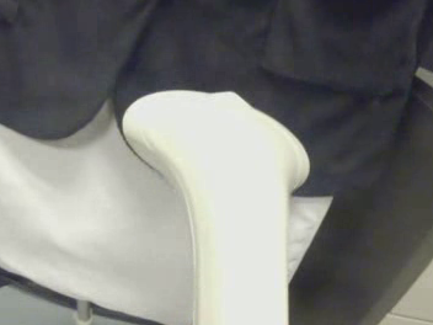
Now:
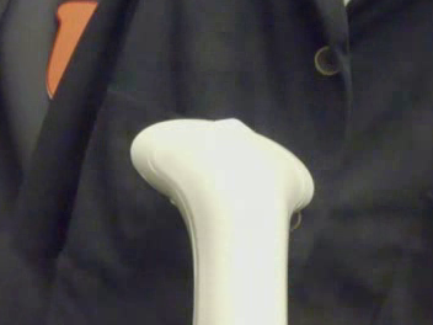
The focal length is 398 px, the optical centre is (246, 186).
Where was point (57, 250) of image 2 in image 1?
out of view
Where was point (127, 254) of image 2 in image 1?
out of view
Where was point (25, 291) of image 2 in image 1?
out of view
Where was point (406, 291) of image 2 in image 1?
out of view
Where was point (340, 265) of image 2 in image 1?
out of view
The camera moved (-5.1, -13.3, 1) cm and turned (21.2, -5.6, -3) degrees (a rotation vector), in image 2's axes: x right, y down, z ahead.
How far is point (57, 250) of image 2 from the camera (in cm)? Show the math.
Same point in image 1: out of view, so can't triangulate
Depth by eye ≈ 29.8 cm
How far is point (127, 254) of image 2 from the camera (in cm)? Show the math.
Same point in image 1: out of view, so can't triangulate
Depth by eye ≈ 26.2 cm
